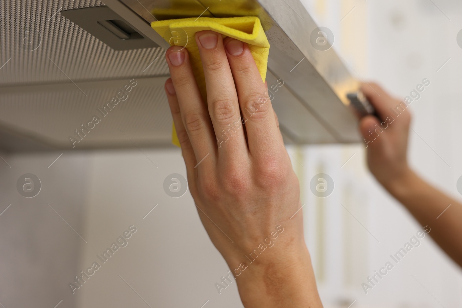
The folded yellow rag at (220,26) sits 34.5 centimeters from the camera.
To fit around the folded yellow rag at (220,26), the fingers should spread 7.0 centimeters.
